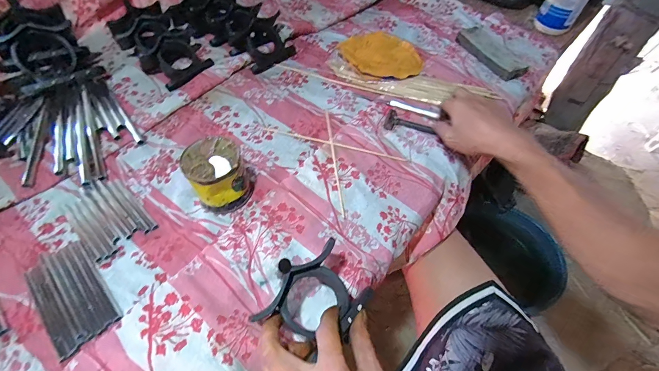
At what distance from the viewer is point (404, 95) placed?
578mm

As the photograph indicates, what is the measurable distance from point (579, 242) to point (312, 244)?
30.9cm

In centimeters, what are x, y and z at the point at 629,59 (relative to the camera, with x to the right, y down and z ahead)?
(83.8, -35.0, 90.4)

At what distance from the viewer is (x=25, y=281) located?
1.255ft

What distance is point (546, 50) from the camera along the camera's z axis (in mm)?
675

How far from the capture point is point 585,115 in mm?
1098

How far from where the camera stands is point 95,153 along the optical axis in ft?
1.618

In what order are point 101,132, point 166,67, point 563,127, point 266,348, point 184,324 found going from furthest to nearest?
point 563,127 > point 166,67 > point 101,132 > point 184,324 > point 266,348

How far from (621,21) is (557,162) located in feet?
2.751

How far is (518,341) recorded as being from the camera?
1.354 ft

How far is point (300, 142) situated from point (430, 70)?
11.98 inches

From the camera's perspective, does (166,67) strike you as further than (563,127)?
No

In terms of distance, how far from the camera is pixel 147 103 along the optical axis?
56.3 cm

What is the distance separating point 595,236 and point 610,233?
0.044 ft

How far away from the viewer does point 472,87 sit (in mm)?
590

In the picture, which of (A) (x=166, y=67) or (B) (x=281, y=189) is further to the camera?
(A) (x=166, y=67)

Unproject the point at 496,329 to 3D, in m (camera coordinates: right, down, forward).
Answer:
(0.218, 0.188, 0.423)

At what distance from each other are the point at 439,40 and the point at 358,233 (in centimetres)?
49.8

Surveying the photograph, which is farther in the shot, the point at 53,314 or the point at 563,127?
the point at 563,127

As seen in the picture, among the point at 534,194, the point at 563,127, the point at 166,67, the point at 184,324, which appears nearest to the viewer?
the point at 184,324

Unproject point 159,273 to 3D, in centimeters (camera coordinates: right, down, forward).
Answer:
(-20.2, 10.5, 38.7)

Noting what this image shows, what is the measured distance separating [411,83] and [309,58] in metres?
0.213

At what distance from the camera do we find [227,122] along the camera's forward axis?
1.792ft
